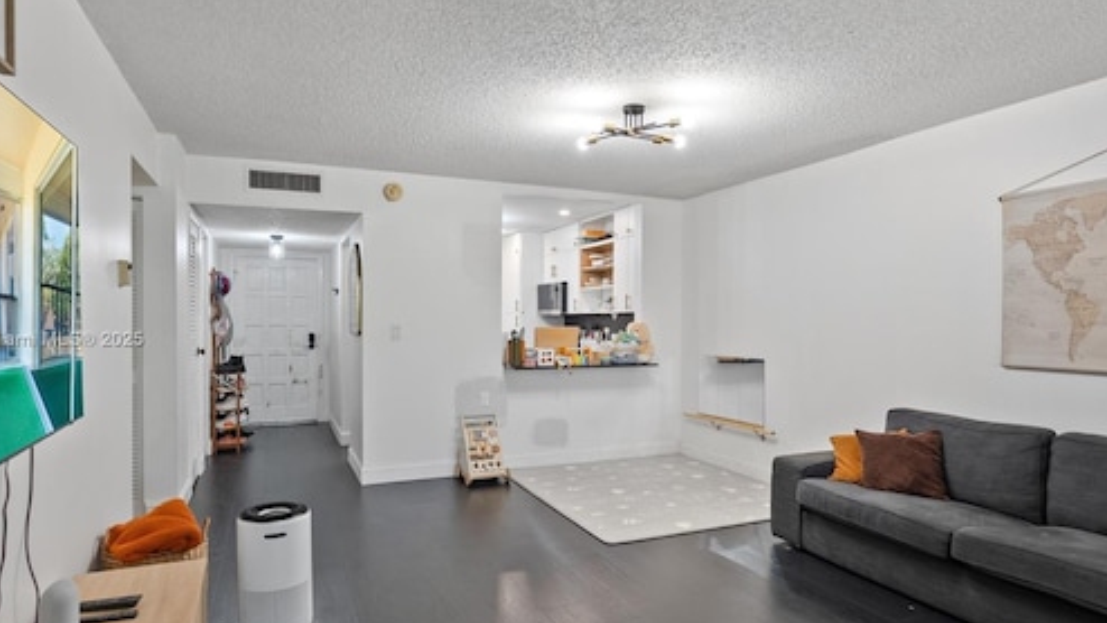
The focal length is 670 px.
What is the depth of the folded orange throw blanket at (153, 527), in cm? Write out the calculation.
Edges: (107, 560), (196, 516)
Actual size ≈ 39.0 cm
Apparent size = √((196 − 107)² + (560 − 516)²) = 99 px
Depth = focal length × actual size ÷ apparent size = 670 × 39.0 ÷ 99 = 263.9 cm
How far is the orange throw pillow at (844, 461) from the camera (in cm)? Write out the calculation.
Edges: (846, 432), (848, 483)
Actual size ≈ 29.7 cm
Apparent size = √((848 − 846)² + (483 − 432)²) = 51 px
Depth = focal length × actual size ÷ apparent size = 670 × 29.7 ÷ 51 = 390.2 cm
